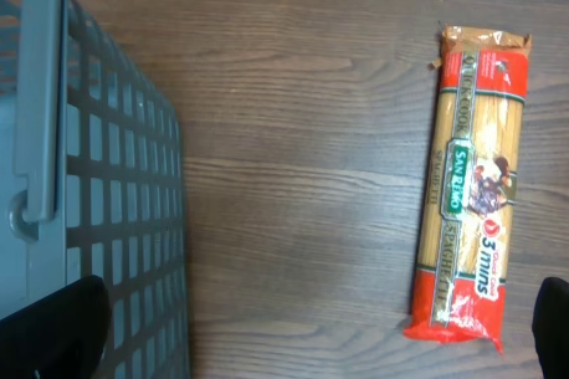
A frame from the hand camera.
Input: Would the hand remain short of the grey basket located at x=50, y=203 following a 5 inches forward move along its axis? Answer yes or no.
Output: no
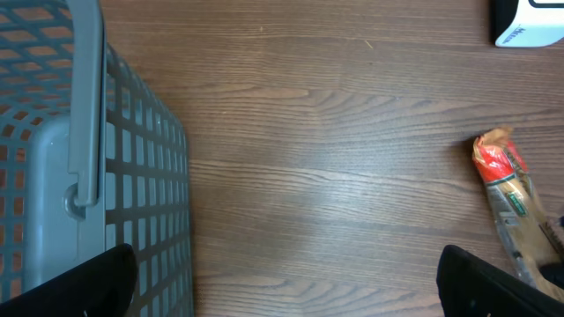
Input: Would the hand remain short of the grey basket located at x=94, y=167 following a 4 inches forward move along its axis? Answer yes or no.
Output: no
